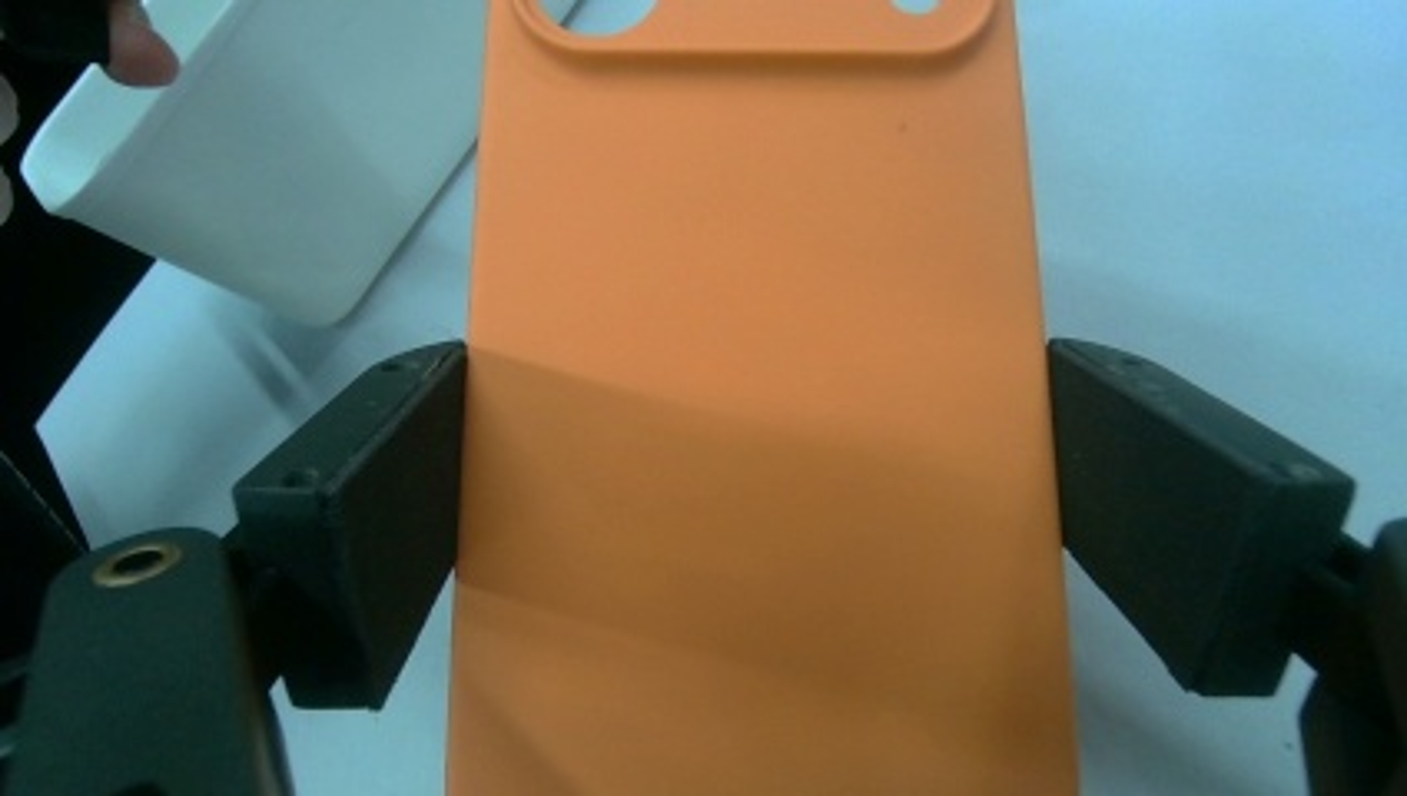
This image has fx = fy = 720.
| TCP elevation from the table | 57 millimetres |
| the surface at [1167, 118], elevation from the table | 0 millimetres |
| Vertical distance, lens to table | 152 millimetres |
